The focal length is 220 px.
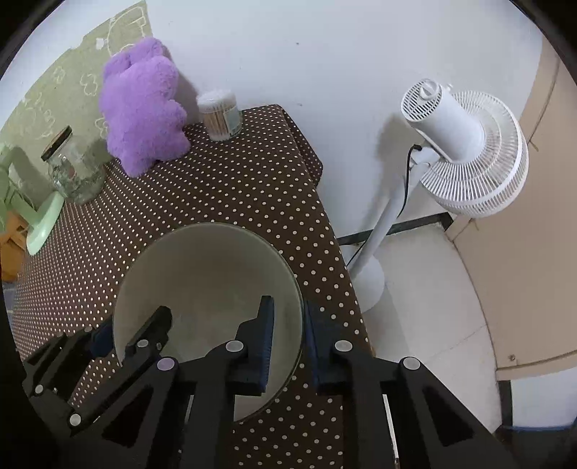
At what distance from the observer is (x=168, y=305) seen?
5.59 inches

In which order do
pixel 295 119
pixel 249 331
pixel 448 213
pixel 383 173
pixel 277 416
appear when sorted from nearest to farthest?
pixel 249 331
pixel 277 416
pixel 295 119
pixel 383 173
pixel 448 213

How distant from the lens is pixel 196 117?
334 mm

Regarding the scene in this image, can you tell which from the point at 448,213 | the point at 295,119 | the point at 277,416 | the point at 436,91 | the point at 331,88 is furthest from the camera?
the point at 448,213

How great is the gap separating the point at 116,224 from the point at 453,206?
1.826ft

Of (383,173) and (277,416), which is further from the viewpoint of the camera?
(383,173)

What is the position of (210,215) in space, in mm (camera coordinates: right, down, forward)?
(-82, -33, 229)

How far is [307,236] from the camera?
8.23 inches

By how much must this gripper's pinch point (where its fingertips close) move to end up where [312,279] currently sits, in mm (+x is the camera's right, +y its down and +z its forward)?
(21, -8, 60)

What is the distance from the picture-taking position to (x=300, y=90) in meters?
0.340

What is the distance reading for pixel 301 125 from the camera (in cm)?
41.4

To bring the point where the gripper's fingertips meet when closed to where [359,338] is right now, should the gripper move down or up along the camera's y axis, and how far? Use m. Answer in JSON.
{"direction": "down", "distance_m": 0.038}

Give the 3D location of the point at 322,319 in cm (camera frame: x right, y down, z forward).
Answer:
(1.6, 3.3, 9.8)

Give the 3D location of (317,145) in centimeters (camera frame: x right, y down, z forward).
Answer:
(7.0, -23.0, 47.0)

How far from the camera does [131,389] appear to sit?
0.050 metres

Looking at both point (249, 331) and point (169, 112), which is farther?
point (169, 112)

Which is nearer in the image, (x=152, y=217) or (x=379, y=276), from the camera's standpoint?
(x=152, y=217)

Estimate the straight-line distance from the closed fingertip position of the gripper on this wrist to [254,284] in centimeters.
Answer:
2.6

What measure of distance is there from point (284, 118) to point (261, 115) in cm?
4.2

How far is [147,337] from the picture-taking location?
10.6 cm

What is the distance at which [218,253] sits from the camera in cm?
14.2

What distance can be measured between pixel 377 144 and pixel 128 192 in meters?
0.554

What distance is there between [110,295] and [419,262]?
1.103m

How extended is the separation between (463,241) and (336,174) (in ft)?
2.685

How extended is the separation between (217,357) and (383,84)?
51.6 cm

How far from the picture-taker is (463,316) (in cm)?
77.0

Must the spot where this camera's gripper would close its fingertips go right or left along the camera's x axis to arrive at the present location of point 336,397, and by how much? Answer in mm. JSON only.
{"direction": "right", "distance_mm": 38}
